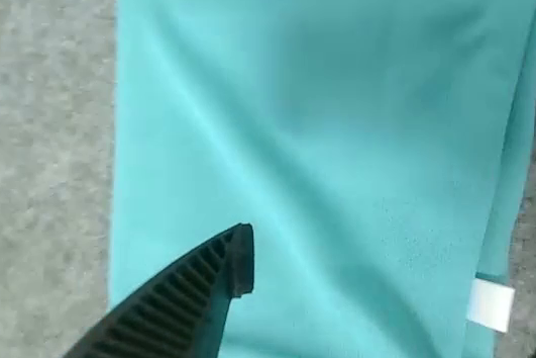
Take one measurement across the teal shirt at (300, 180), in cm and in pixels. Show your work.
Physical size ≈ 16.4 cm
Endpoints: (114, 175), (523, 188)
Size in pixels = √((523 − 114)² + (188 − 175)²) = 409 px
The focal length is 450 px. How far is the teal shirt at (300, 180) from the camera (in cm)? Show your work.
Depth = focal length × physical size ÷ size in pixels = 450 × 16.4 ÷ 409 = 18.0 cm
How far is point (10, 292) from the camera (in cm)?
22.5
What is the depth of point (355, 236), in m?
0.18
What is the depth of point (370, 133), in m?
0.17
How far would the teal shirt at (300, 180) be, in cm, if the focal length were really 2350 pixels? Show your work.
Depth = focal length × physical size ÷ size in pixels = 2350 × 16.4 ÷ 409 = 94.2 cm
